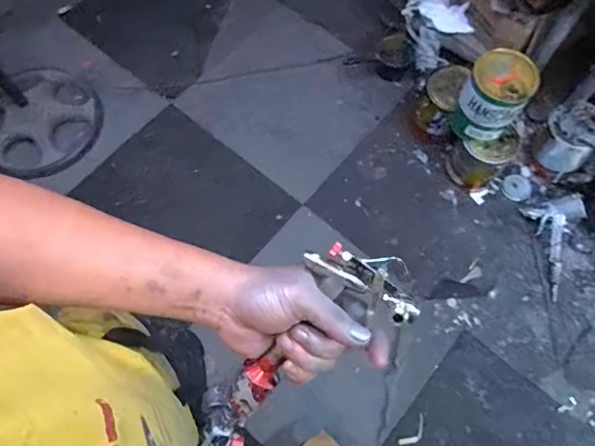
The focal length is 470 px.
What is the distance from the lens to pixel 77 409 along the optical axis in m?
0.261

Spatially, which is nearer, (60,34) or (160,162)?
(160,162)

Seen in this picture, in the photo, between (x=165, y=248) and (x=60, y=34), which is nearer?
(x=165, y=248)

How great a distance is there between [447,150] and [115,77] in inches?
47.80

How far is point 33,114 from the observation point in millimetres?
1604

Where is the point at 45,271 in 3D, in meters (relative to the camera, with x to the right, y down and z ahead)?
(-0.184, 0.035, 0.344)

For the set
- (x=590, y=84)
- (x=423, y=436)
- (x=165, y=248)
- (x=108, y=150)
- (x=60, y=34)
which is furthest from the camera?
(x=60, y=34)

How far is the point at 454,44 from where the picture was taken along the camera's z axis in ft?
5.163

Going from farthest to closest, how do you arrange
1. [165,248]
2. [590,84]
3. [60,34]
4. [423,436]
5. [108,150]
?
[60,34] → [108,150] → [590,84] → [423,436] → [165,248]

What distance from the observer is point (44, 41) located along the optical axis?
5.824 feet

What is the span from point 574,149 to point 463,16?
0.565 metres

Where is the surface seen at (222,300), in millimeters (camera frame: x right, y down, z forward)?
(-60, 61, 372)

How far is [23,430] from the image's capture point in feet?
0.692

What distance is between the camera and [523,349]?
1.358 m

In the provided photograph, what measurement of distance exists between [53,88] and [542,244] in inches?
67.29

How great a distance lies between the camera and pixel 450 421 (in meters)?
1.281

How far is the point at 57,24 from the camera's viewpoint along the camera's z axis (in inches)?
71.14

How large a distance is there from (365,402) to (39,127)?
1383mm

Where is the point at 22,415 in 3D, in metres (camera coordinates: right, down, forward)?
(-0.127, 0.089, 0.217)

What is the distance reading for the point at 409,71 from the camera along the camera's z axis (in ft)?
5.462

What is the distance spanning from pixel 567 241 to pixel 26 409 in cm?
152.7

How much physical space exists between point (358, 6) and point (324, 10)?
0.130 meters

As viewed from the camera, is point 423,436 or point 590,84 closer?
point 423,436
